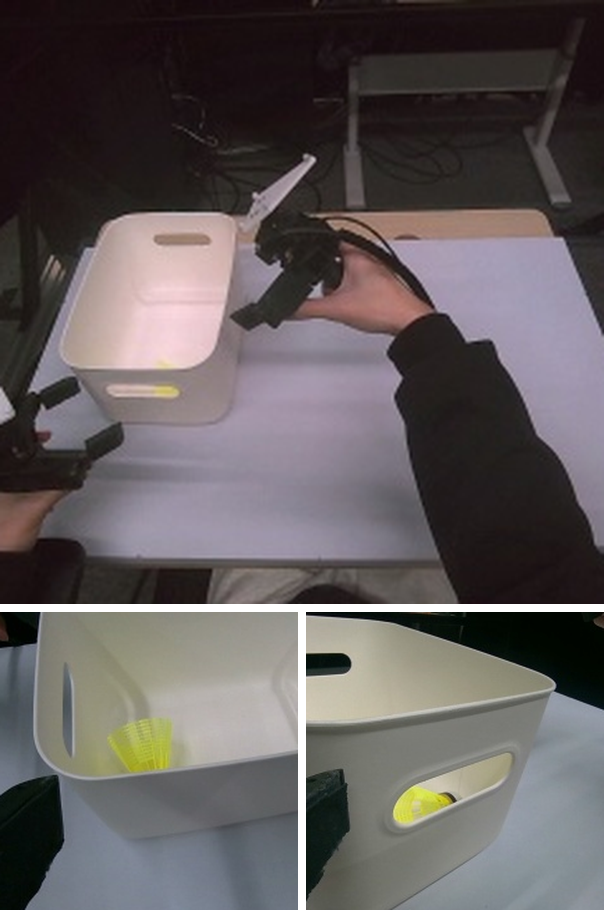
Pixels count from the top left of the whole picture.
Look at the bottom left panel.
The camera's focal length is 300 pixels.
Operator: Is pixel (82, 654) nearer to the point the photo was taken from than pixel (113, 715)?
Robot: yes
Operator: Could you figure out which of the yellow shuttlecock near (142, 743) and pixel (145, 715) is farther away?
Robot: pixel (145, 715)
Operator: How much distance separates the camera from pixel (49, 768)? Answer in millimeters. Digits only.
Robot: 328
Operator: Estimate the distance between the camera and pixel (259, 639). Answer in millimeters. Digits only.
Robot: 307
Operator: How far is pixel (223, 860) from where the picture was taken? Answer in millimeters. Digits only.
Robot: 267
